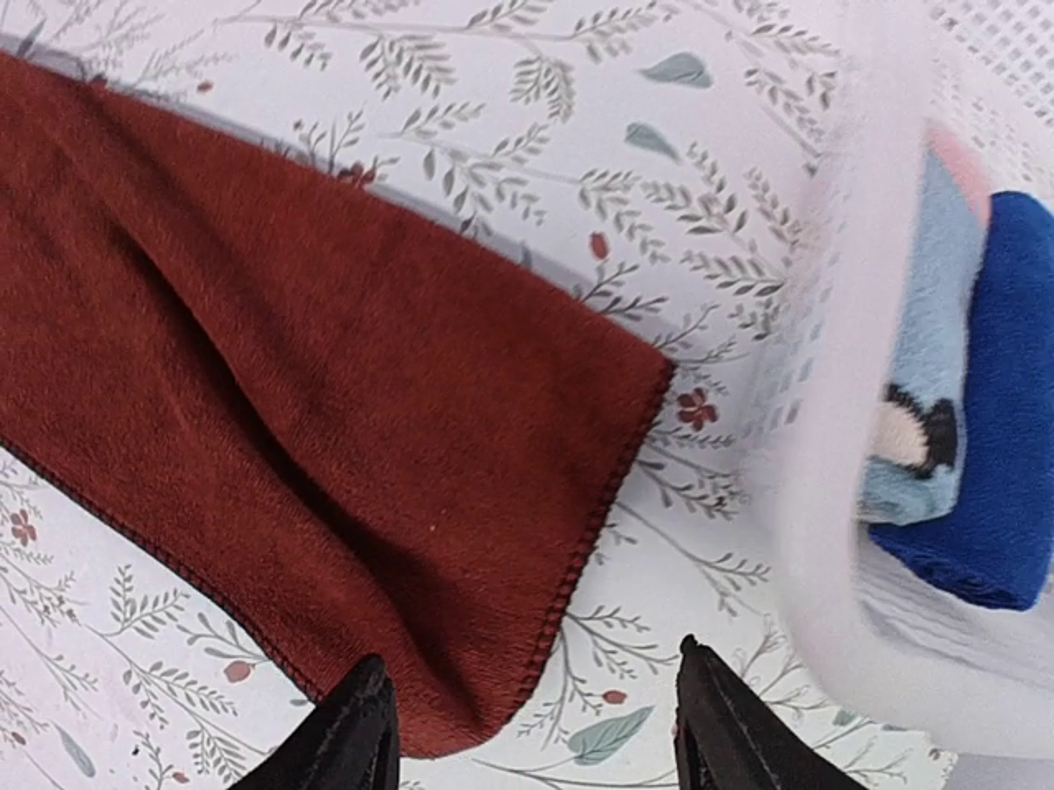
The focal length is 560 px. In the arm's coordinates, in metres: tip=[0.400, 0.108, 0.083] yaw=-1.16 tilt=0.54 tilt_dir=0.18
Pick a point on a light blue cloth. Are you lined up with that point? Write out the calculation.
Light blue cloth: pixel (898, 494)
Where the gripper would land: (503, 584)
Error right in the image: about 0.093 m
Error up in the image: about 0.026 m
Image right, in the arm's axes = (cos(yaw), sin(yaw)) = (cos(-1.16), sin(-1.16)) = (0.399, -0.917)
Image up, in the arm's axes = (-sin(yaw), cos(yaw)) = (0.917, 0.399)
Move = error right * image right + error up * image up = 0.093 * (0.399, -0.917) + 0.026 * (0.917, 0.399) = (0.061, -0.075) m
New position = tip + move = (0.400, 0.108) + (0.061, -0.075) = (0.461, 0.033) m
Distance to move = sqrt(0.061^2 + (-0.075)^2) = 0.097 m
Lined up (within 0.02 m)? 0.097 >= 0.02, so no
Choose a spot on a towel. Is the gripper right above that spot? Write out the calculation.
Towel: pixel (359, 427)
Where the gripper would land: (503, 584)
Error right in the image: about -0.042 m
Error up in the image: about 0.048 m
Image right, in the arm's axes = (cos(yaw), sin(yaw)) = (cos(-1.16), sin(-1.16)) = (0.399, -0.917)
Image up, in the arm's axes = (-sin(yaw), cos(yaw)) = (0.917, 0.399)
Move = error right * image right + error up * image up = -0.042 * (0.399, -0.917) + 0.048 * (0.917, 0.399) = (0.027, 0.058) m
New position = tip + move = (0.400, 0.108) + (0.027, 0.058) = (0.427, 0.166) m
Distance to move = sqrt(0.027^2 + 0.058^2) = 0.064 m
Lined up (within 0.02 m)? 0.064 >= 0.02, so no
